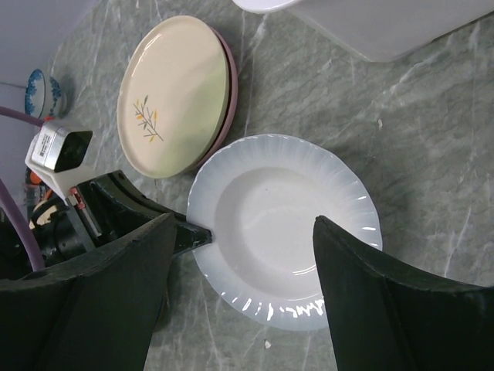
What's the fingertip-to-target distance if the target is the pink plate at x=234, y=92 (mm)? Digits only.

232

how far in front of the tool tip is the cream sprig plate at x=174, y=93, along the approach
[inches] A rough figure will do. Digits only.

10

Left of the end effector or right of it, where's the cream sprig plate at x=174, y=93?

left

